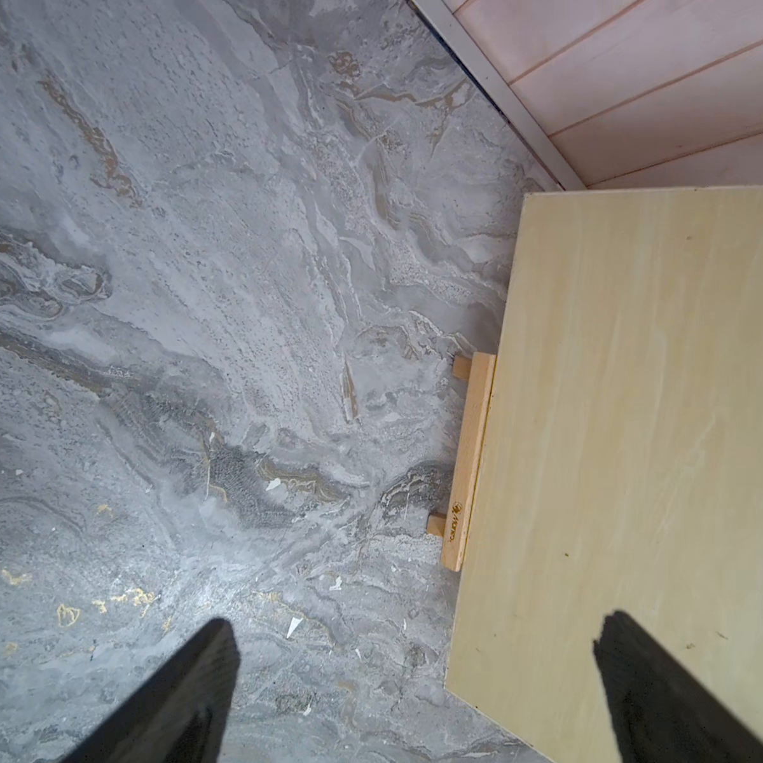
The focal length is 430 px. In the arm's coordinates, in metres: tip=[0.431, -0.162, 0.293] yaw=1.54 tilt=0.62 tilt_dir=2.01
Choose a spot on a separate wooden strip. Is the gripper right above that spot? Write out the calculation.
Separate wooden strip: pixel (483, 361)
Where the gripper would land: (224, 397)
Error right in the picture ≈ 0.207 m
Error up in the picture ≈ 0.015 m
Picture right, in the arm's axes = (cos(yaw), sin(yaw)) = (cos(1.54), sin(1.54)) = (0.031, 1.000)
Picture up, in the arm's axes = (-sin(yaw), cos(yaw)) = (-1.000, 0.031)
Move = error right × picture right + error up × picture up = 0.207 × (0.031, 1.000) + 0.015 × (-1.000, 0.031) = (-0.009, 0.207) m
Goal = tip + move = (0.431, -0.162) + (-0.009, 0.207) = (0.422, 0.045) m
Length of the move = √((-0.009)² + 0.207²) = 0.207 m
Lined up (within 0.02 m)? 0.207 ≥ 0.02, so no
